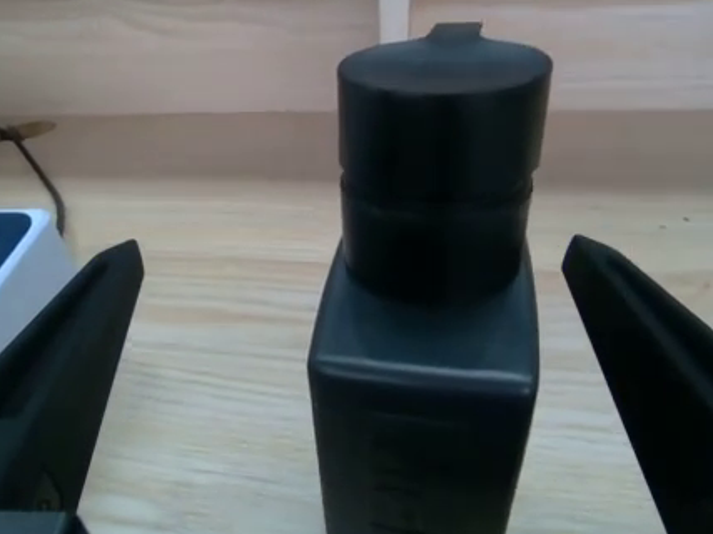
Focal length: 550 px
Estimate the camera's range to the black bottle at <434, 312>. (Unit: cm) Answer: 8.5 cm
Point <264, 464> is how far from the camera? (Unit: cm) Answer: 18.3 cm
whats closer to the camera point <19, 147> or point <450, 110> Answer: point <450, 110>
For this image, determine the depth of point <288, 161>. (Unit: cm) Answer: 38.1 cm
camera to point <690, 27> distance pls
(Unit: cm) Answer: 38.5 cm
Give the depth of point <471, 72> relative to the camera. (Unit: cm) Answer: 7.1 cm
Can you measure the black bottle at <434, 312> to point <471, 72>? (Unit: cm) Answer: 3.5 cm
